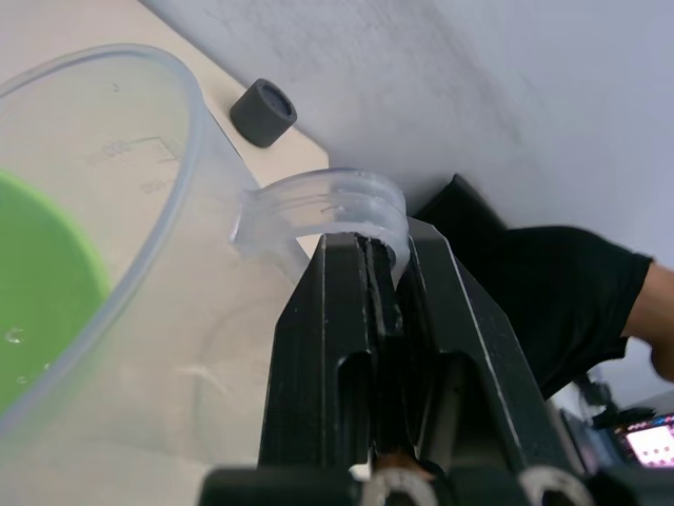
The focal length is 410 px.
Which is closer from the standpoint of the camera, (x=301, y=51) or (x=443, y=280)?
(x=443, y=280)

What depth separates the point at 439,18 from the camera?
1.826 feet

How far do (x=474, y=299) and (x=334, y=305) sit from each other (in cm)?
2.3

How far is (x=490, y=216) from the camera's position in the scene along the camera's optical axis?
2.635 ft

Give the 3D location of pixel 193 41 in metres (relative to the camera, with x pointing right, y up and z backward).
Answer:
(-0.184, 0.273, -0.541)

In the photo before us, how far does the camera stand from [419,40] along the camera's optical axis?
22.66 inches

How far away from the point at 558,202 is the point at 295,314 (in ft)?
2.938

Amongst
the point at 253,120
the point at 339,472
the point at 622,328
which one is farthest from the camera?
the point at 622,328

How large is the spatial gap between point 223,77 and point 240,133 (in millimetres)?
106

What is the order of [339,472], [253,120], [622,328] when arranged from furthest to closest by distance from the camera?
[622,328] → [253,120] → [339,472]

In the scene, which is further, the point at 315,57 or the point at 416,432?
the point at 315,57

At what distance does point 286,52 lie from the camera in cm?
56.5

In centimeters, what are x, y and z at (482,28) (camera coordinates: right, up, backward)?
(21.0, 30.8, -57.2)

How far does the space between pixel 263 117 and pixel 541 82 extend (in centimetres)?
44.6

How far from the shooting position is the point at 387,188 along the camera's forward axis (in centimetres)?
8.3

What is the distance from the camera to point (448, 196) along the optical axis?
762mm

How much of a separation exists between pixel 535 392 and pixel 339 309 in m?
0.032

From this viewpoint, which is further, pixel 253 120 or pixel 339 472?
pixel 253 120

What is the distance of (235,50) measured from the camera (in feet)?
1.826

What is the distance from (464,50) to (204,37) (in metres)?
0.363

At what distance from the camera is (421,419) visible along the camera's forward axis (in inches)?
2.53

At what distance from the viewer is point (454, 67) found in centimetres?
60.9

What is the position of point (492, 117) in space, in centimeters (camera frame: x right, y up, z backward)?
(26.4, 21.8, -68.1)
